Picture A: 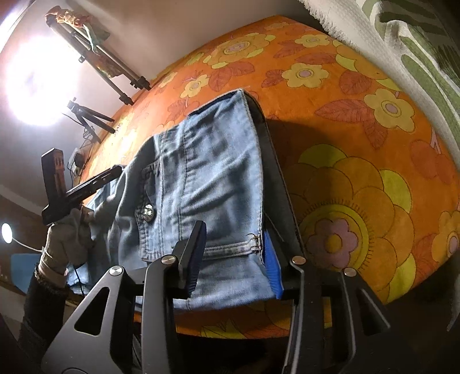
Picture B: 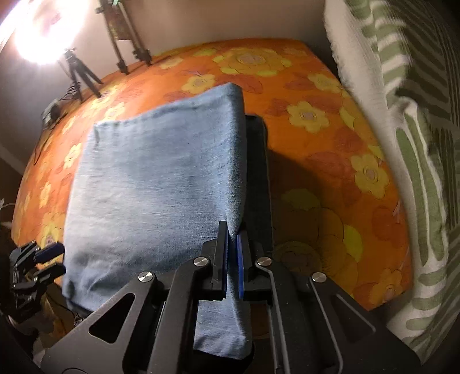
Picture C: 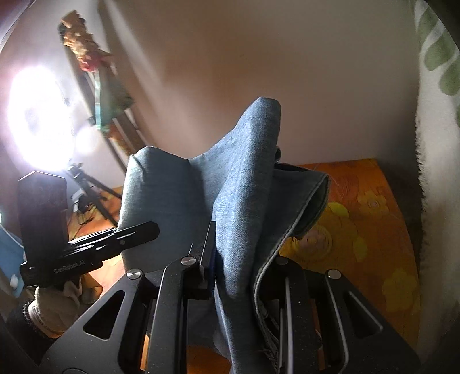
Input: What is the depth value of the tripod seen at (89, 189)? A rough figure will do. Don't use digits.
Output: Thirty-three centimetres.
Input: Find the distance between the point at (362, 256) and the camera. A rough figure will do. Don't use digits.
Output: Seventeen centimetres.
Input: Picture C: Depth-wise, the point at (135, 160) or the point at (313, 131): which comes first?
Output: The point at (135, 160).
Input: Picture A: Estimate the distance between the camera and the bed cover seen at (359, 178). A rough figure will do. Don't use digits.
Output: Thirteen centimetres.
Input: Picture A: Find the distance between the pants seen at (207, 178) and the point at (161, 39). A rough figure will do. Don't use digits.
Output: Forty-six centimetres.
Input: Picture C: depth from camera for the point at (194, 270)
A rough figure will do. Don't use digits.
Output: Eight centimetres.
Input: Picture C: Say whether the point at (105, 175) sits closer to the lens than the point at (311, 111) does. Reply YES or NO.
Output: NO.
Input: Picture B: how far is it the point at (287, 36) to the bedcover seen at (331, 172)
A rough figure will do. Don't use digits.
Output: Forty-seven centimetres.
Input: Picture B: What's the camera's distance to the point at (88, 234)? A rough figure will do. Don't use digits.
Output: Thirteen centimetres.
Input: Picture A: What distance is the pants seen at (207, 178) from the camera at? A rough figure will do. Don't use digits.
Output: Fifteen centimetres.
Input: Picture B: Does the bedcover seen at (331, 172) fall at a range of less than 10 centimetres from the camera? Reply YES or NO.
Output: NO.
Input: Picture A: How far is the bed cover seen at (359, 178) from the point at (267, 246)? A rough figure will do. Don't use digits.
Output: Eleven centimetres.
